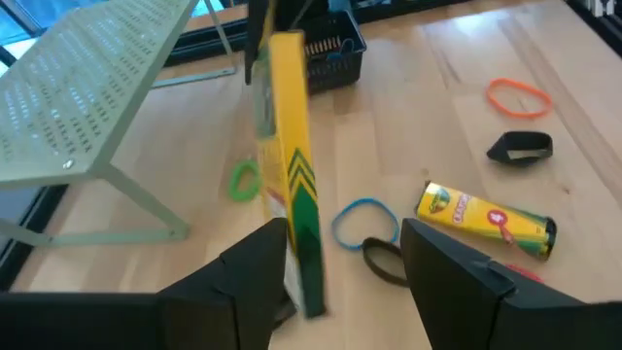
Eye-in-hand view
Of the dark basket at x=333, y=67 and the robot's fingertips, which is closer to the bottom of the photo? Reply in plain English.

The robot's fingertips are nearer the bottom of the photo than the dark basket at x=333, y=67.

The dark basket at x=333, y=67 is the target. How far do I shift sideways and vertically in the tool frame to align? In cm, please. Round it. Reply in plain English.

Shift 1cm right and 5cm up.

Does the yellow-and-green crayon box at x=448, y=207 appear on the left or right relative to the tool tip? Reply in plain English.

Right, that's it.

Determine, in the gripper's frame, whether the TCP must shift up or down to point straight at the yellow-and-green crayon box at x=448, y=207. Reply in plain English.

It's down.

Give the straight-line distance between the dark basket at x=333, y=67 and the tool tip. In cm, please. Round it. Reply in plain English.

Something like 32cm.

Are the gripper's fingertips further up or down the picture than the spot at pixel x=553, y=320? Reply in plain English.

In the picture, the gripper's fingertips appear further up.

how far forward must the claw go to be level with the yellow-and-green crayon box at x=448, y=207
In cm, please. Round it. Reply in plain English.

Approximately 15cm.

